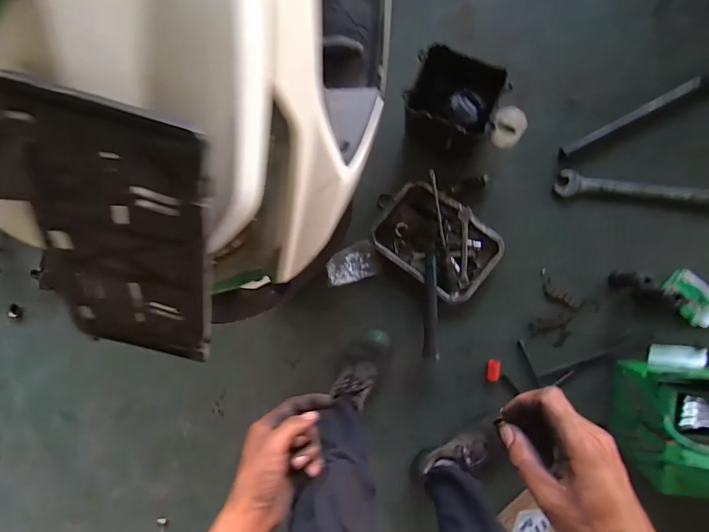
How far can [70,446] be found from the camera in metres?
1.19

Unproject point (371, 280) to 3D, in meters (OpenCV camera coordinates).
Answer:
(0.046, 0.039, 1.051)

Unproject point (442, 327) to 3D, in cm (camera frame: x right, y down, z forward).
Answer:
(22.1, 15.4, 100.2)

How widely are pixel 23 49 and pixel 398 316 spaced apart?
88.7 cm

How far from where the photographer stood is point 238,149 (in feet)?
1.04

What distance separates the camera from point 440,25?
1022 millimetres

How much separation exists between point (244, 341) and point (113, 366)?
1.346ft

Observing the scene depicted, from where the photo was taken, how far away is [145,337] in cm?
42.6

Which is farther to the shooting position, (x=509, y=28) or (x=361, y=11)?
(x=509, y=28)

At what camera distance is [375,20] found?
693mm

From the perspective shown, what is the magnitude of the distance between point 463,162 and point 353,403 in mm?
639

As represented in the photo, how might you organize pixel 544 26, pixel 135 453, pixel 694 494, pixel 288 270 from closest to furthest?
pixel 288 270 < pixel 694 494 < pixel 544 26 < pixel 135 453

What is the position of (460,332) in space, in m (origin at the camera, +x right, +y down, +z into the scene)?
(0.270, 0.168, 1.020)

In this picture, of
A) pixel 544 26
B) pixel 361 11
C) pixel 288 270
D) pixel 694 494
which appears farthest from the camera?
pixel 544 26

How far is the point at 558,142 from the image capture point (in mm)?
956

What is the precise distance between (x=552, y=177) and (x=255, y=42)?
0.91 m

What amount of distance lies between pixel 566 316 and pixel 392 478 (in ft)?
2.05

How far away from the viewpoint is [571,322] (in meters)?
0.98

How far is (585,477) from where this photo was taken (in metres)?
0.29

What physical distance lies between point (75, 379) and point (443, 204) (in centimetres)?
115.8

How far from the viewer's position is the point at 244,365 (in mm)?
1104

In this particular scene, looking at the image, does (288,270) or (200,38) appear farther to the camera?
(288,270)
